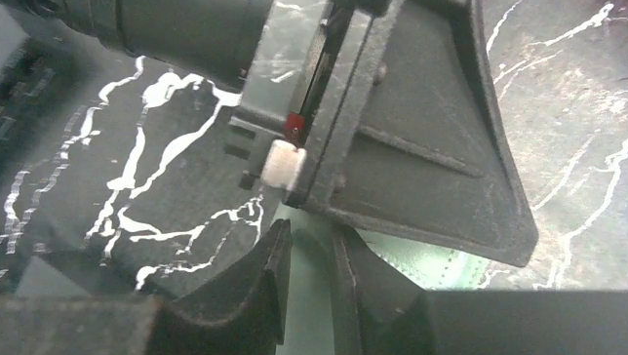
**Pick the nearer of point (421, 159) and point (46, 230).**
point (421, 159)

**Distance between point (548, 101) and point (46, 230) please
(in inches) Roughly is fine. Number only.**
9

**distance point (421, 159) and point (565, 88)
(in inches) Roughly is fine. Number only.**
3

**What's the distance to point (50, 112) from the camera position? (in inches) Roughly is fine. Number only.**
8

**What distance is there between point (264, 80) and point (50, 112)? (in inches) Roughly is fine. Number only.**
7

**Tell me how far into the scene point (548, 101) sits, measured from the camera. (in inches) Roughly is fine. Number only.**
6

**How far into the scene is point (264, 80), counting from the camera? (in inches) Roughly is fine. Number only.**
3

